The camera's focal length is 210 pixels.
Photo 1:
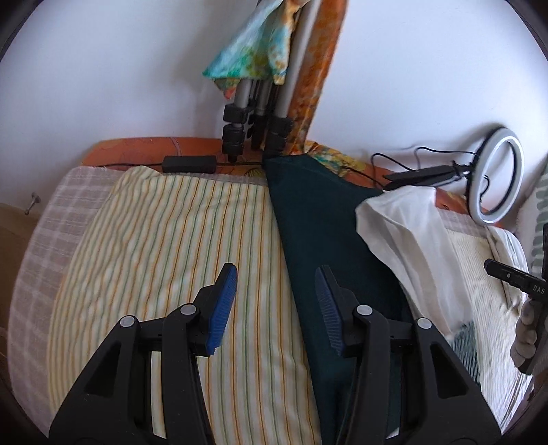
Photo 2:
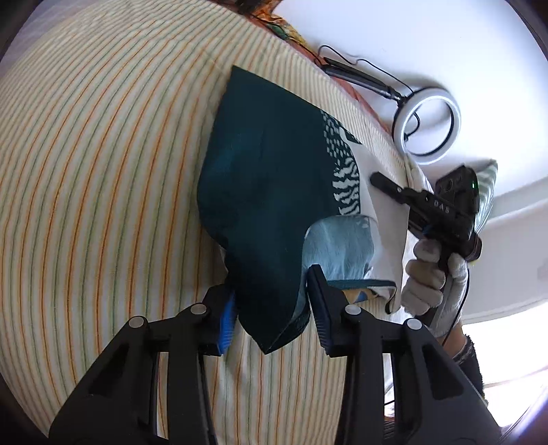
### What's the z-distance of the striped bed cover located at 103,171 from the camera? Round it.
Approx. 4 in.

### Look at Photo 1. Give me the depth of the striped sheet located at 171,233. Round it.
Approx. 6 in.

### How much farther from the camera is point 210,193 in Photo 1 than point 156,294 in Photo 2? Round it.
3 in.

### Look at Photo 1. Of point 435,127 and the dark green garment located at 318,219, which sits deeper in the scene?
Point 435,127.

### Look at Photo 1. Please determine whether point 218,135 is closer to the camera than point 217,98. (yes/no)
No.

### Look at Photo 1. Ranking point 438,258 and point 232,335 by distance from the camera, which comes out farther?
Point 438,258.

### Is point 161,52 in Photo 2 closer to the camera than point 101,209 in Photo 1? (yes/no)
Yes.

